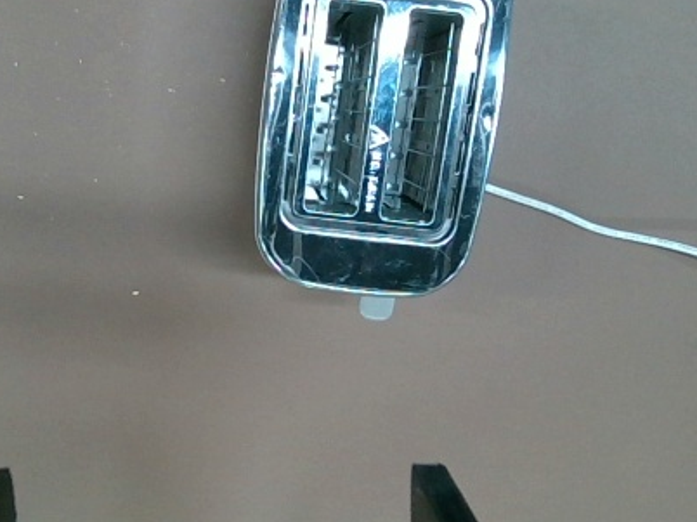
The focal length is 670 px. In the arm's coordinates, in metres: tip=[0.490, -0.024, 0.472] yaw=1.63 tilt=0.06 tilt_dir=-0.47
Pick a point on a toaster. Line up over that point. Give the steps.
Toaster: pixel (385, 155)
Spot straight below the gripper: (256, 210)
Offset right in the image: about 0.090 m
Offset up in the image: about 0.061 m
Image right, in the arm's axes = (cos(yaw), sin(yaw)) = (cos(1.63), sin(1.63)) = (-0.059, 0.998)
Image up, in the arm's axes = (-sin(yaw), cos(yaw)) = (-0.998, -0.059)
Move = offset right * image right + offset up * image up = 0.090 * (-0.059, 0.998) + 0.061 * (-0.998, -0.059) = (-0.066, 0.086) m
New position = tip + move = (0.490, -0.024) + (-0.066, 0.086) = (0.424, 0.062) m
Distance to move = sqrt((-0.066)^2 + 0.086^2) = 0.108 m
Lined up to begin with (within 0.02 m)? 0.108 >= 0.02, so no
